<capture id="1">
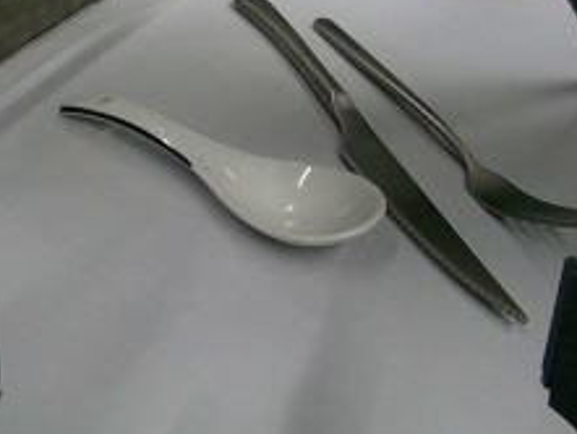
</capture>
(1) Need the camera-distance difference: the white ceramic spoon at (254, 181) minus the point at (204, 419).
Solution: 5.8 centimetres
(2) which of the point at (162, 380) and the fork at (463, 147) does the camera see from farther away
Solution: The fork at (463, 147)
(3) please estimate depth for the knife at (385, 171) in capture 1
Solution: 23.7 centimetres
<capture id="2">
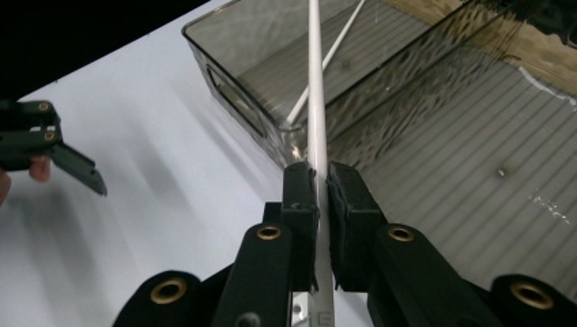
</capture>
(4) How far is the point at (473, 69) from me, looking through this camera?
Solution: 26.5 centimetres
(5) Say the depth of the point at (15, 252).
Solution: 25.5 centimetres
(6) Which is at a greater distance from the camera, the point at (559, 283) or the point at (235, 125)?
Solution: The point at (235, 125)
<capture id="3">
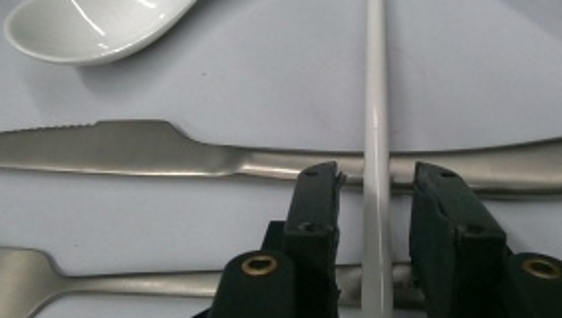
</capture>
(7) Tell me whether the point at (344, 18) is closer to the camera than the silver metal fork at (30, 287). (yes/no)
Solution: No
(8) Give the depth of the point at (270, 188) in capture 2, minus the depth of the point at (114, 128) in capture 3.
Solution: 9.8 centimetres
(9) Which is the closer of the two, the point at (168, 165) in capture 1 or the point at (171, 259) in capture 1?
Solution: The point at (171, 259) in capture 1
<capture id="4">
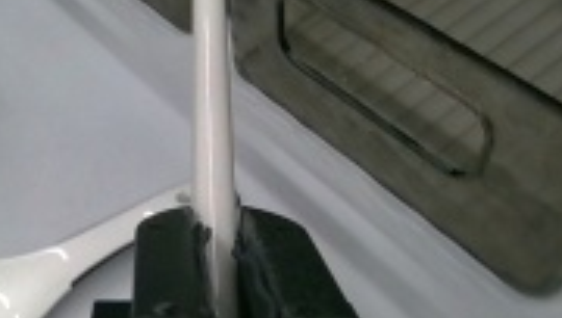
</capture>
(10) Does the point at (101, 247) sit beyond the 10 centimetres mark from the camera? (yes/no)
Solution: Yes
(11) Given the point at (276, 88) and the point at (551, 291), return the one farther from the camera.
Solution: The point at (276, 88)
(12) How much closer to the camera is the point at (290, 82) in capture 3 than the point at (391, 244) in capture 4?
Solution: 8.9 centimetres
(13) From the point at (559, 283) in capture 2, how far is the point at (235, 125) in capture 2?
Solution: 27.5 centimetres
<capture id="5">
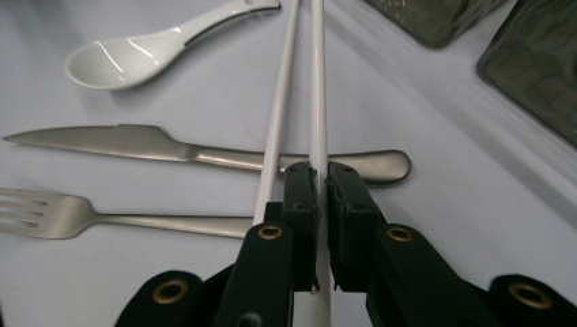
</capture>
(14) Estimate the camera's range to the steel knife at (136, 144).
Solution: 16.8 centimetres
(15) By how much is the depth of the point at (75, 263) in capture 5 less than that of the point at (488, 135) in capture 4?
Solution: 5.2 centimetres
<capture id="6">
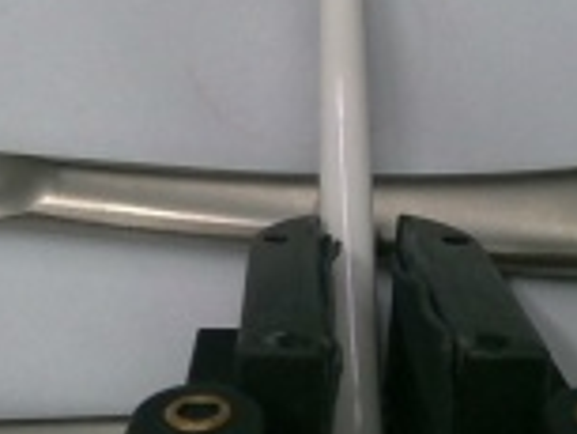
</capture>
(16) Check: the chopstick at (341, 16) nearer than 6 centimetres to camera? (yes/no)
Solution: No
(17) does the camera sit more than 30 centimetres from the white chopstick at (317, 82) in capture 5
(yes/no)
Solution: No
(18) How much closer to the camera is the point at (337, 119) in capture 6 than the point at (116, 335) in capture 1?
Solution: 4.2 centimetres
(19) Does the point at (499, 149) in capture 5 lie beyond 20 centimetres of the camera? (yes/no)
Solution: No
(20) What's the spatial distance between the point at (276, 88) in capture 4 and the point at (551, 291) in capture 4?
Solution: 11.8 centimetres
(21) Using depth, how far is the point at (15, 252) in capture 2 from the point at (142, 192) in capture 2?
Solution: 11.5 centimetres
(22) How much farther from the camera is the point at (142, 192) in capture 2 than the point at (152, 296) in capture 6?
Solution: 15.4 centimetres
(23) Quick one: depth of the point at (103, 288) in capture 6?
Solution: 11.6 centimetres
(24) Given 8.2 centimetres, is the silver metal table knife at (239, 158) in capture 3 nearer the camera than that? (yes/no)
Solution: No
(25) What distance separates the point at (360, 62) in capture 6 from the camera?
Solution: 12.8 centimetres
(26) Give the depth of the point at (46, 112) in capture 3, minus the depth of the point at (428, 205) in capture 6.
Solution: 6.3 centimetres
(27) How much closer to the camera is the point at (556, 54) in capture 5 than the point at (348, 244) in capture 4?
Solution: 11.8 centimetres
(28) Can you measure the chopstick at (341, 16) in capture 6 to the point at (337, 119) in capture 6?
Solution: 2.1 centimetres
